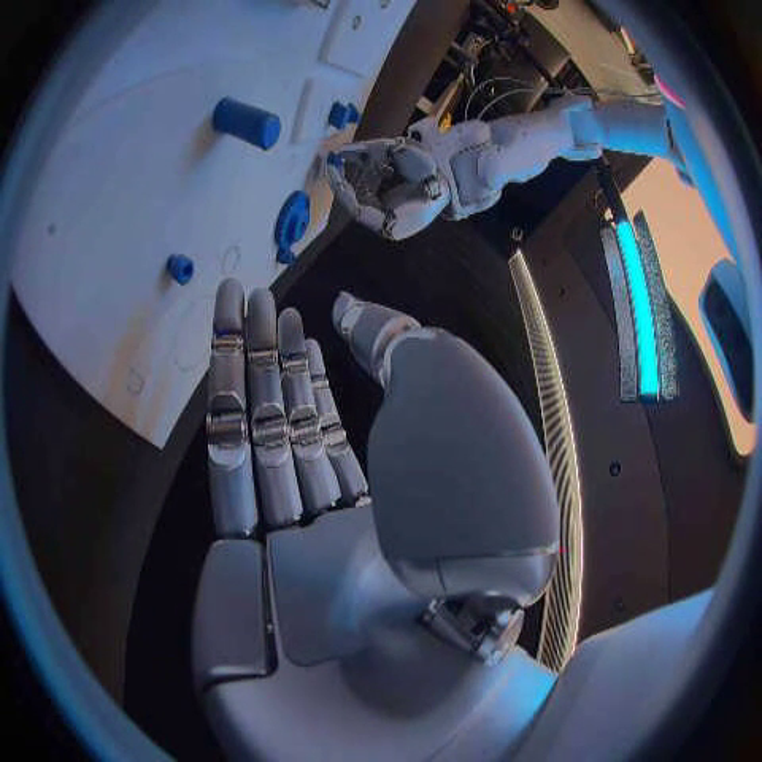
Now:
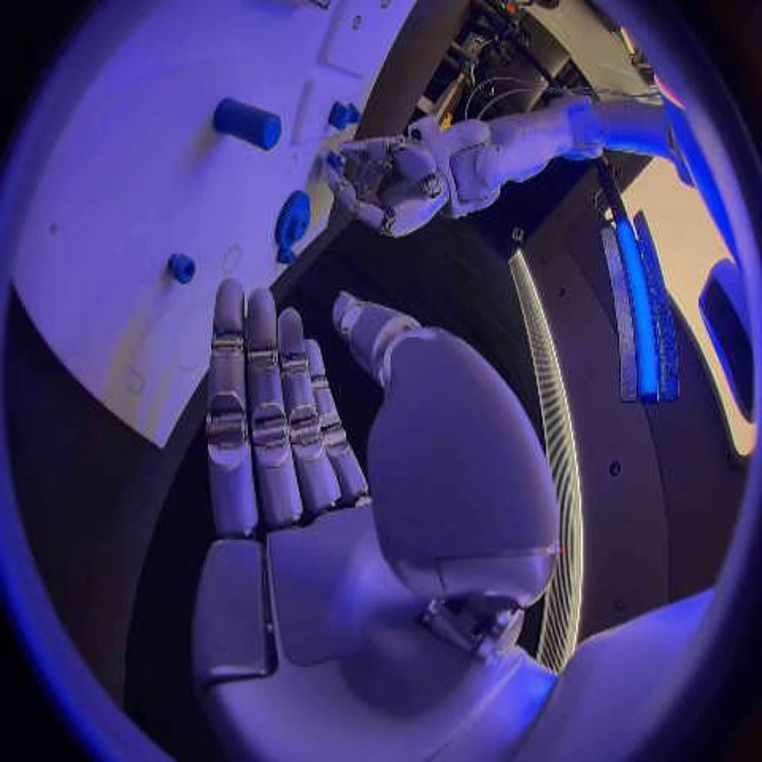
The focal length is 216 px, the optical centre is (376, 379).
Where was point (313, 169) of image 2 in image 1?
[312, 169]
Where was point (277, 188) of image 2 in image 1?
[276, 188]
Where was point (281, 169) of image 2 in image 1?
[281, 169]
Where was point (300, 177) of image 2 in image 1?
[299, 177]
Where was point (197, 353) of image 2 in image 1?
[197, 353]
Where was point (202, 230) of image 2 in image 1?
[201, 231]
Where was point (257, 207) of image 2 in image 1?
[257, 207]
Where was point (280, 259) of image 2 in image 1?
[279, 259]
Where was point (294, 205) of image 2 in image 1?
[293, 206]
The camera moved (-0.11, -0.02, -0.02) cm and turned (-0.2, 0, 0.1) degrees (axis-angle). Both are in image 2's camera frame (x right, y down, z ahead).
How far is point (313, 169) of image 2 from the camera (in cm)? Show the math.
Same point in image 1: (312, 169)
Lens distortion: too large to triangulate
Depth ≈ 21.6 cm
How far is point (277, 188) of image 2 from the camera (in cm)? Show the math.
Same point in image 1: (276, 188)
Lens distortion: too large to triangulate
Depth ≈ 17.2 cm
